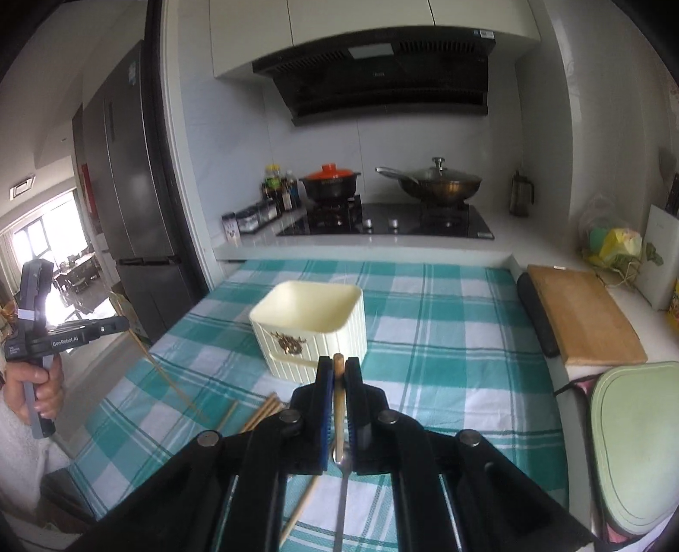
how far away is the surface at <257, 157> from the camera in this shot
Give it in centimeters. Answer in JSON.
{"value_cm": 119.2}

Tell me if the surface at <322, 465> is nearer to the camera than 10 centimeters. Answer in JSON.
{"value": true}

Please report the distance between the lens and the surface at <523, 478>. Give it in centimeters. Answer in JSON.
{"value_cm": 4.3}

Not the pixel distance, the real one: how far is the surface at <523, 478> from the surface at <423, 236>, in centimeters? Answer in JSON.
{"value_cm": 79.6}

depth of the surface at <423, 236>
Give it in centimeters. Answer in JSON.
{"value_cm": 79.1}

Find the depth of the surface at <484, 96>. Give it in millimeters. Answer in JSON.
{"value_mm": 782}

